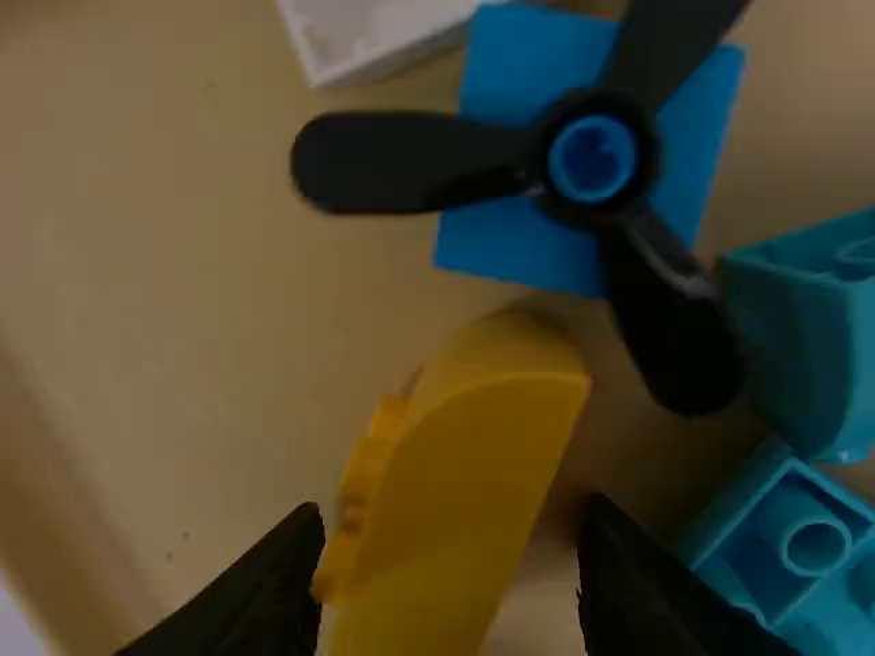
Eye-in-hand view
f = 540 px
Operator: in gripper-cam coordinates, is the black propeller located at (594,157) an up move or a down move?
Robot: up
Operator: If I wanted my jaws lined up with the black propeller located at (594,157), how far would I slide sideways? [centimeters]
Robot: right by 1.6cm
